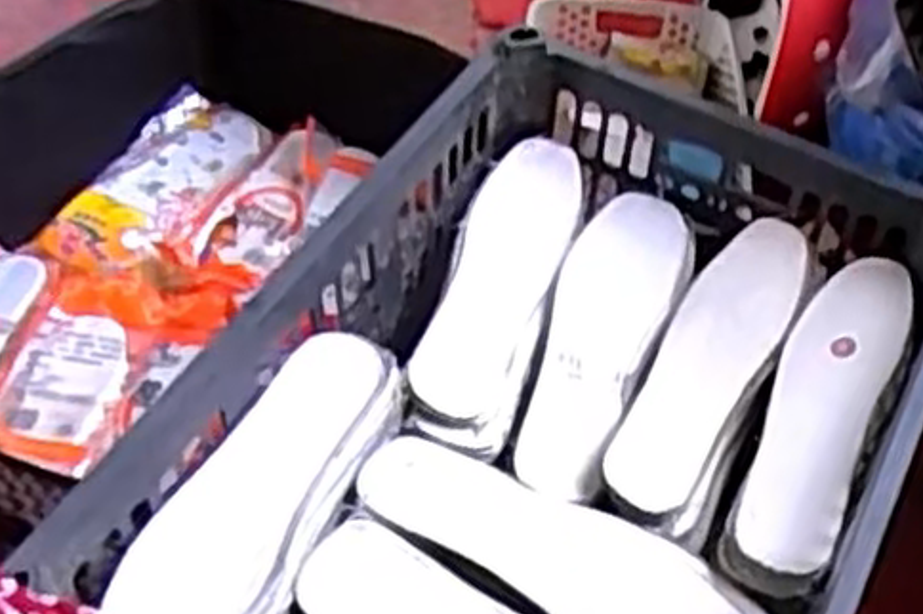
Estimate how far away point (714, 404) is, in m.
0.783
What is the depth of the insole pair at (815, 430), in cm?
76.9
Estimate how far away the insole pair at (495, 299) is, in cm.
81.8
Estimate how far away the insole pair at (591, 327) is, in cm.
81.0
